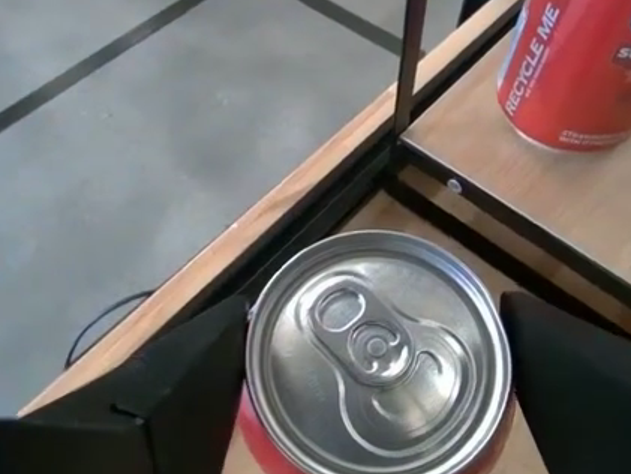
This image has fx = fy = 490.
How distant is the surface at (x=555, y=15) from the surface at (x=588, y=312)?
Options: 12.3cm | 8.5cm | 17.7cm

12.3cm

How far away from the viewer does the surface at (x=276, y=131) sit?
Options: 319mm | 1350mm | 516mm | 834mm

1350mm

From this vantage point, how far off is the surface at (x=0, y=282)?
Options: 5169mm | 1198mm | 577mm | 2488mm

1198mm

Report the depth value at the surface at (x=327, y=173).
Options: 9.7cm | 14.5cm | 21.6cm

21.6cm

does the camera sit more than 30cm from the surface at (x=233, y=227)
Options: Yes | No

No

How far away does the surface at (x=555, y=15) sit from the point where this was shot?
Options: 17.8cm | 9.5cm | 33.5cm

17.8cm

